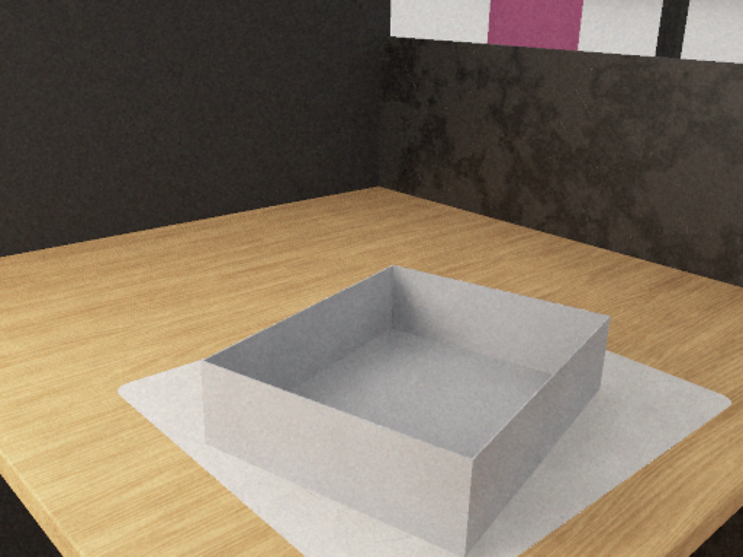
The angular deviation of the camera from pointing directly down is 70 deg.
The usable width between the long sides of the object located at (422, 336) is 0.25 m.
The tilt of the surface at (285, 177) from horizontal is 90 deg.
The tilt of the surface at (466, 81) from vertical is 0 deg.
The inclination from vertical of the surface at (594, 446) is 90 deg.
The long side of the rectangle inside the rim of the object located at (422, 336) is 0.31 m.
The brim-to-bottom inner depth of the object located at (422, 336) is 0.08 m.
